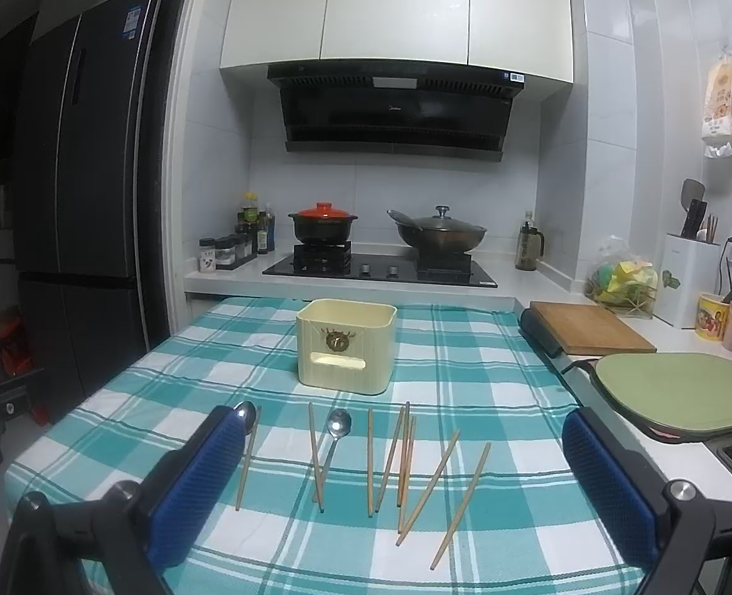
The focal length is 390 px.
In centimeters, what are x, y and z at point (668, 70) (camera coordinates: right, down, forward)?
(87.9, -68.4, 72.9)

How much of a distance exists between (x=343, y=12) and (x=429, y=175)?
754mm

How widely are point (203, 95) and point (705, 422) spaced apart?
1.51 m

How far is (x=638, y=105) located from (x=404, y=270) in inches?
39.49

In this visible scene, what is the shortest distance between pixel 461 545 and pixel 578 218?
1.08m

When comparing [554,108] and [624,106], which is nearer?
[624,106]

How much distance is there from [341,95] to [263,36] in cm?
38.0

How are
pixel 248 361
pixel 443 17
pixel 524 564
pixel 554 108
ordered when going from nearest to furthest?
pixel 524 564
pixel 248 361
pixel 443 17
pixel 554 108

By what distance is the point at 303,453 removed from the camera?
483mm

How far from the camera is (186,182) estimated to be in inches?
42.90

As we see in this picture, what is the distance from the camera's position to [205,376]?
2.178 ft

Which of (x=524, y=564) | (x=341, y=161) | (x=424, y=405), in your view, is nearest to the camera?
(x=524, y=564)

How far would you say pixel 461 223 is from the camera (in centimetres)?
129.2

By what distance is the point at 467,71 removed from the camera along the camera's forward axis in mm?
1079

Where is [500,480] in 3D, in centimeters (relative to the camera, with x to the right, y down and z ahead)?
(16.4, 23.2, 42.6)

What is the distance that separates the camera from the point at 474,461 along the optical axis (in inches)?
18.37

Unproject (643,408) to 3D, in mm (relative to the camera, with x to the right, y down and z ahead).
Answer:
(386, 160, 425)

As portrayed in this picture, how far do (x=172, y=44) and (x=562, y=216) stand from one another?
1.42m

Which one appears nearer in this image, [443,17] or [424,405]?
[424,405]

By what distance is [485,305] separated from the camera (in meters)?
1.06

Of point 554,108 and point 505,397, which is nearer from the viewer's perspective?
point 505,397

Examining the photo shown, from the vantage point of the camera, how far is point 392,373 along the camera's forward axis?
72.2cm

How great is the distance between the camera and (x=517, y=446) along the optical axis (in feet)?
1.61
